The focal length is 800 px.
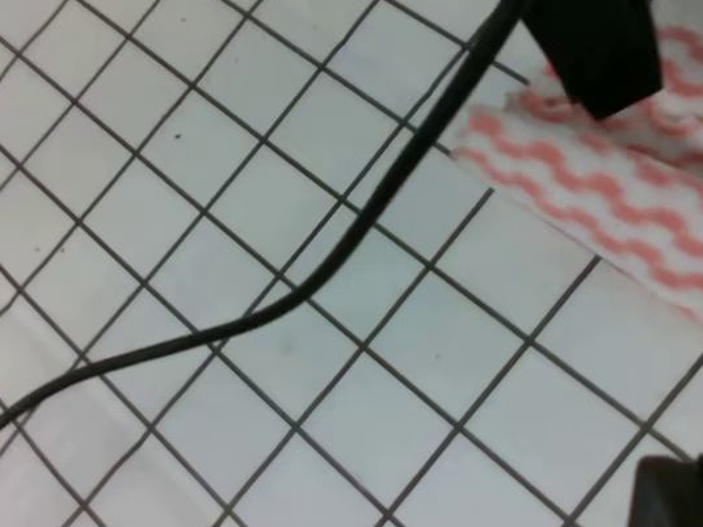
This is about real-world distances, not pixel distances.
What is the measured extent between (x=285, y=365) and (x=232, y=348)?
24 millimetres

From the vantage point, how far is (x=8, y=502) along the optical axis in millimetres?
326

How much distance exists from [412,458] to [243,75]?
182 mm

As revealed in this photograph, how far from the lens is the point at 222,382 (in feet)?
1.03

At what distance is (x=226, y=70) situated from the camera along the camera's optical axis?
358mm

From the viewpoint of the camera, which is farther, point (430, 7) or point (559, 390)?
point (430, 7)

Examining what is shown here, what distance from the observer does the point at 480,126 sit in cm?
31.0

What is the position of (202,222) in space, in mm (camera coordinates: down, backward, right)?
(-17, -339, -63)

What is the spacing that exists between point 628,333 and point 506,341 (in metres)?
0.04

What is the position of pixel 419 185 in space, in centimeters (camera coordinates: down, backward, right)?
(-3.0, -31.2, 2.6)

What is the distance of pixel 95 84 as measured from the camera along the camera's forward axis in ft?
1.24

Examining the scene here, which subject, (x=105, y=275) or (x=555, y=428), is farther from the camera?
(x=105, y=275)

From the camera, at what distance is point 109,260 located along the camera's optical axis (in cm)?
34.7

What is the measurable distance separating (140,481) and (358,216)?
0.13 meters

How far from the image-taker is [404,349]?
0.29 metres

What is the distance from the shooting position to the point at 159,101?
36.3 centimetres

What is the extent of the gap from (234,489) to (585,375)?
13.5 cm

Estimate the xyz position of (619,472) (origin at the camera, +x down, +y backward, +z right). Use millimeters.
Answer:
(67, -253, 86)

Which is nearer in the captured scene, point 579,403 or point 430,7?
point 579,403

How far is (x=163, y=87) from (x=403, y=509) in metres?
0.21

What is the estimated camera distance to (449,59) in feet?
1.07
